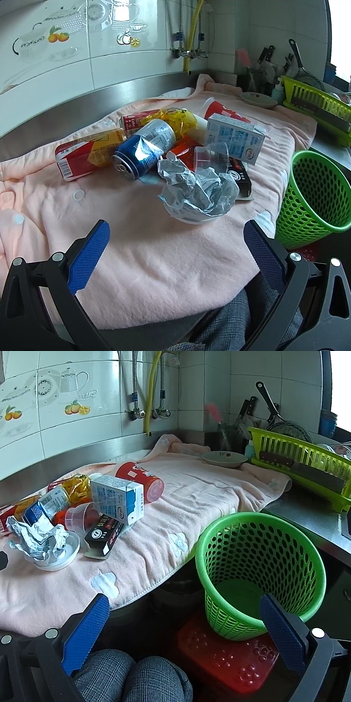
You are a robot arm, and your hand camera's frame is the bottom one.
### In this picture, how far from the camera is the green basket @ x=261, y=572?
47 centimetres

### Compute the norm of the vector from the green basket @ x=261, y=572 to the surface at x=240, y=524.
17 centimetres

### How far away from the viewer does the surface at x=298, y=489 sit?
54 centimetres

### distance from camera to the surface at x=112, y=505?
31 centimetres

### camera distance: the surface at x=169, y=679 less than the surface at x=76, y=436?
Yes

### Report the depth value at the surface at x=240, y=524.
41 centimetres

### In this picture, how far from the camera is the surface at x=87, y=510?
33 centimetres

